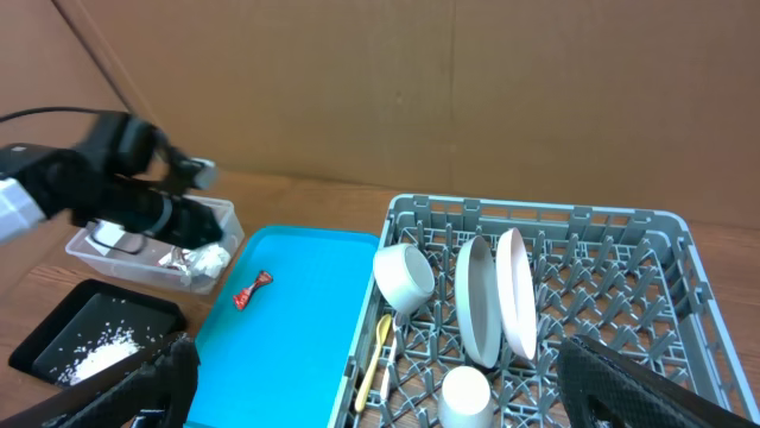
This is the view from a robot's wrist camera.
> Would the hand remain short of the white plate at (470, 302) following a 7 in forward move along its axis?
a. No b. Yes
b
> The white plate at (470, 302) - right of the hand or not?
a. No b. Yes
b
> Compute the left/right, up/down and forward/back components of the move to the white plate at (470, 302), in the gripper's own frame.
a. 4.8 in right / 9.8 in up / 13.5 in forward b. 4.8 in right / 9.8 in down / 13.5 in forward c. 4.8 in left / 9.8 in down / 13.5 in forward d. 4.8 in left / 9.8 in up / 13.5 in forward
b
